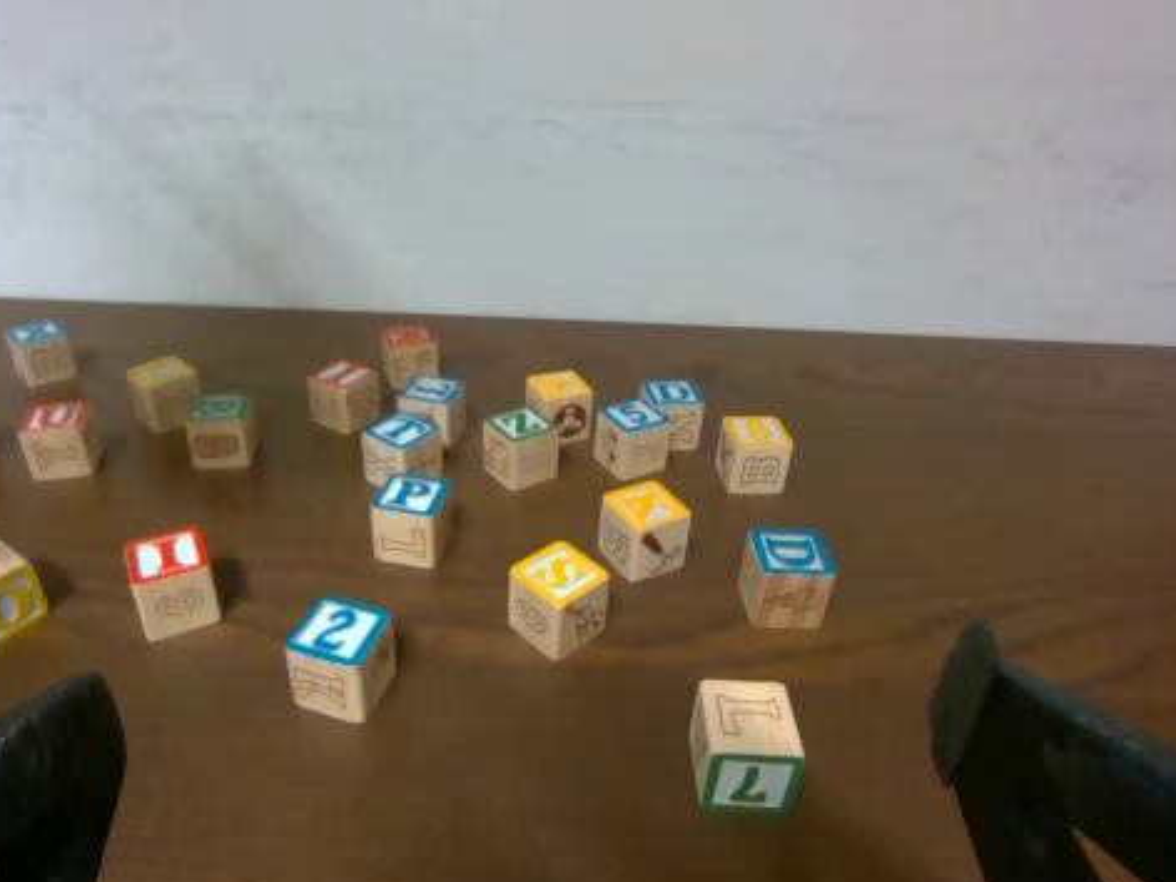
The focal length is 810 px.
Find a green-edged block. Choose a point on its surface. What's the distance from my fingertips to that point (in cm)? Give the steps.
Where the fingertips would meet: at (516, 741), depth ≈ 9.5 cm
Green-edged block: at (756, 781), depth ≈ 25.5 cm
Ahead = object depth − fingertip depth = 25.5 − 9.5 = 16.0 cm
Right of the fingertips ≈ 7.6 cm
Down from the fingertips ≈ 7.2 cm
Distance = √(ahead² + right² + down²) = √(16.0² + 7.6² + 7.2²) = 19.1 cm
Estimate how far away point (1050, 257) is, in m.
0.556
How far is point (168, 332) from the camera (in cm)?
57.9
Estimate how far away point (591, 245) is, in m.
0.575
